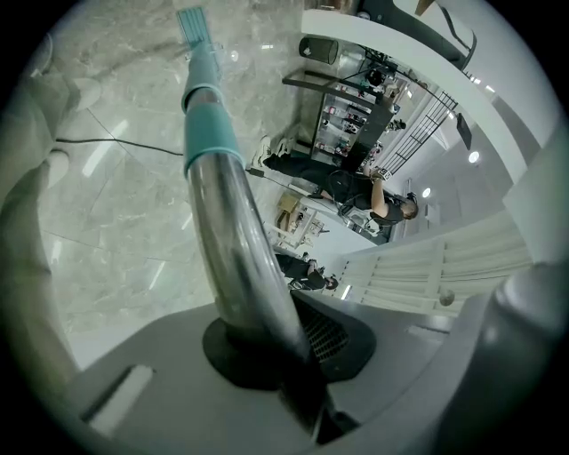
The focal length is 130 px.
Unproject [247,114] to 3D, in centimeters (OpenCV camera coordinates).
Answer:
(-24.3, -73.7, 70.9)

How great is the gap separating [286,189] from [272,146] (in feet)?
4.708

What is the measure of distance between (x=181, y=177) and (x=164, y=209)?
19.0 cm

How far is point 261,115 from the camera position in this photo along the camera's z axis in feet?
2.732

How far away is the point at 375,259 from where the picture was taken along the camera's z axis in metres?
3.105

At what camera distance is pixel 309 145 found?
67.73 inches

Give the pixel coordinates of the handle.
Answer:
[233,241]

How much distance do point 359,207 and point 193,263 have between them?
1.508 m

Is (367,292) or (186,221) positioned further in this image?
(367,292)

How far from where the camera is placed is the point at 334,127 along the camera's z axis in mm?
1083

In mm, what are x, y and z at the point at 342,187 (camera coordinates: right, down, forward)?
(473, -314, 1019)

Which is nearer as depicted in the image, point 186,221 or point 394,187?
point 186,221

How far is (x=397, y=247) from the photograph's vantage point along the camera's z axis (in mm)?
2371

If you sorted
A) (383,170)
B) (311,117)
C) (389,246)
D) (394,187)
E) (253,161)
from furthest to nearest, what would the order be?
(394,187) → (389,246) → (311,117) → (253,161) → (383,170)

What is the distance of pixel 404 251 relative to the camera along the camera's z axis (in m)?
2.296

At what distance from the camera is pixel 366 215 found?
106.0cm

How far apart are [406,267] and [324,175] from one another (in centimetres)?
263.0

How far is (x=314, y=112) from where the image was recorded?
4.133ft
